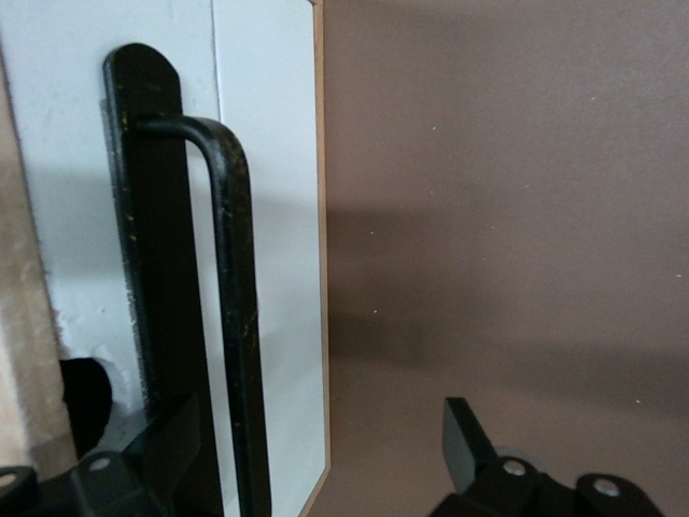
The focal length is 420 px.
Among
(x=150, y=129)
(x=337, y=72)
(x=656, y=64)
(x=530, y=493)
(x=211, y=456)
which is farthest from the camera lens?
(x=337, y=72)

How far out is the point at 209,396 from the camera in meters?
0.169

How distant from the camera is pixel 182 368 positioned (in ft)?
0.503

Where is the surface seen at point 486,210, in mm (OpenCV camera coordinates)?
(85, -32, 255)

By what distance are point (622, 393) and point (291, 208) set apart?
0.230 meters

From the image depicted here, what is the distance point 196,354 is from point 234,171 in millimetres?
78

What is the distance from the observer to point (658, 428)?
25.0 centimetres

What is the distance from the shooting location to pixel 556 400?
0.875ft

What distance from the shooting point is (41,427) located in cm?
11.1

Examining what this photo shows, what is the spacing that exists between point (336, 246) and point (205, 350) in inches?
5.71

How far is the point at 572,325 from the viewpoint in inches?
9.97

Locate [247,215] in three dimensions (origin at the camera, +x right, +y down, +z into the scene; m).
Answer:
(-0.030, -0.014, 0.125)

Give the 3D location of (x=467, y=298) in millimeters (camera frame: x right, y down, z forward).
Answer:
(78, 23, 271)

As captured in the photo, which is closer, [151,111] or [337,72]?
[151,111]

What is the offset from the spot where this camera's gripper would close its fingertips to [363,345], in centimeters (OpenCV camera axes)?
(2.2, -0.2, 14.0)

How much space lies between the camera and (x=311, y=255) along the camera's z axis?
27.6 cm

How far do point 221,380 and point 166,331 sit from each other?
42 mm

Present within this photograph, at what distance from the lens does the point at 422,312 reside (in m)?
0.284

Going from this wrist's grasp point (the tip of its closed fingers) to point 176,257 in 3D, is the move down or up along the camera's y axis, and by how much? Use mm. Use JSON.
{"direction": "up", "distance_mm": 64}

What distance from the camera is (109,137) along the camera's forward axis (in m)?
0.124

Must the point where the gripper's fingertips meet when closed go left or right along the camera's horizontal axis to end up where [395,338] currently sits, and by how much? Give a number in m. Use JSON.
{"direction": "right", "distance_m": 0.044}

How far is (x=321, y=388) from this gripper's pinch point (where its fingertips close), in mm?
147

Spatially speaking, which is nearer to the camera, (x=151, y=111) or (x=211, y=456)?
(x=151, y=111)

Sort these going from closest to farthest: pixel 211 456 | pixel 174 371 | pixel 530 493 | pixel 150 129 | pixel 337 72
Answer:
pixel 530 493 < pixel 150 129 < pixel 174 371 < pixel 211 456 < pixel 337 72

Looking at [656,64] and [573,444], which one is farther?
[573,444]

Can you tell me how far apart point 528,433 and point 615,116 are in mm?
202

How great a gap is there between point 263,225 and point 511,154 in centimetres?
14.9
